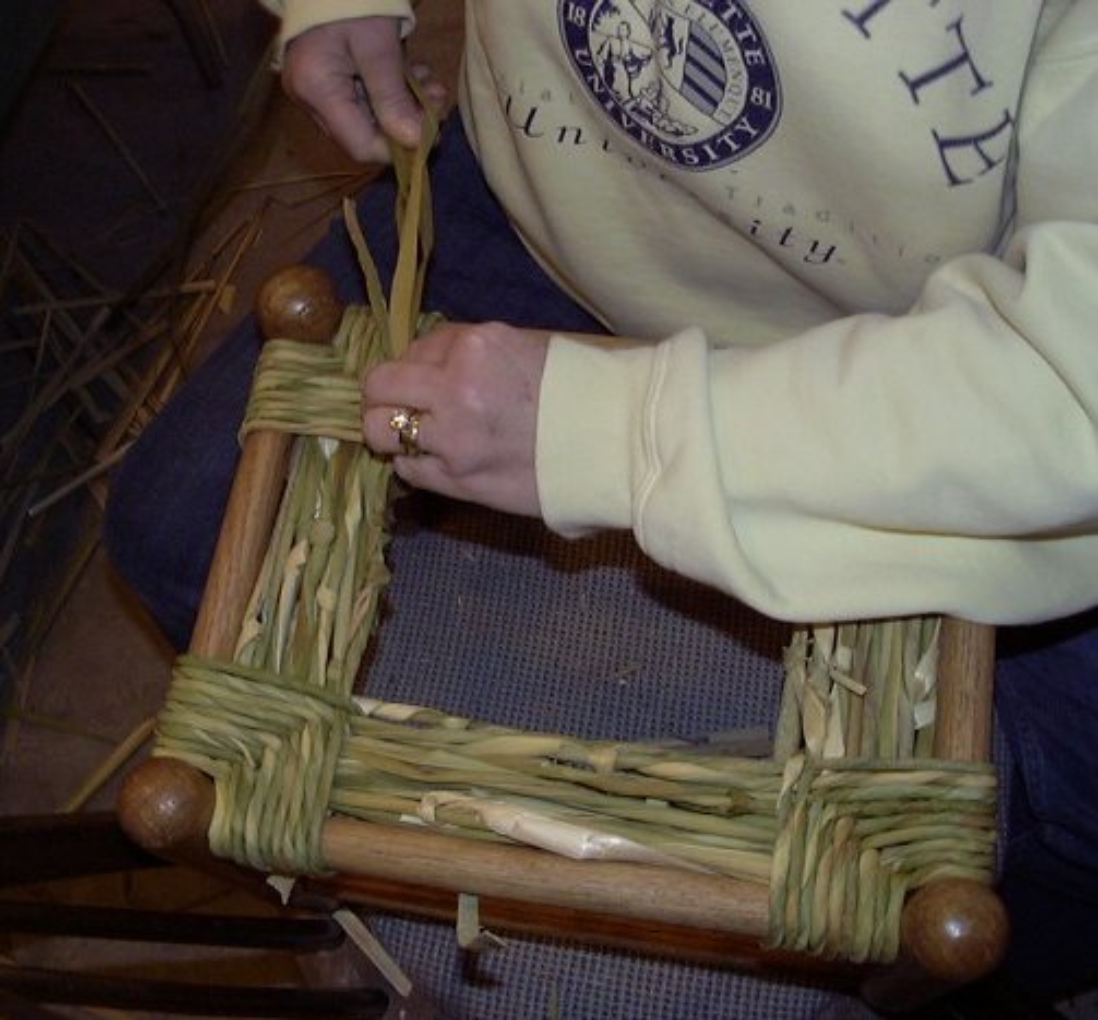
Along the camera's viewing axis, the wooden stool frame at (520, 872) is 39.3in out.
